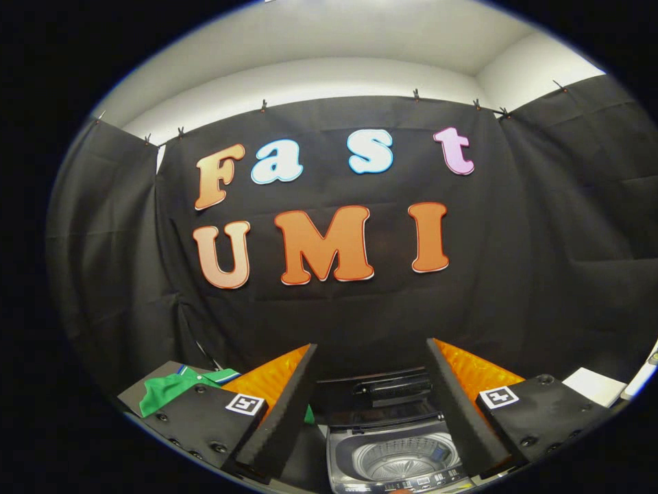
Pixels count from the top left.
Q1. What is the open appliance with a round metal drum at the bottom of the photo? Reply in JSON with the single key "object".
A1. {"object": "washing machine"}

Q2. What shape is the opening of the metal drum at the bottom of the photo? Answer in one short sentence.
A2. The opening of the drum is round.

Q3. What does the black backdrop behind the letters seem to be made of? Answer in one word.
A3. Fabric

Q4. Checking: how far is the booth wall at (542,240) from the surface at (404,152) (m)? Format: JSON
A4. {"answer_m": 0.846}

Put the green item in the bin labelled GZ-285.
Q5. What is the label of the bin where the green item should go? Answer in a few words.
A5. GZ-285

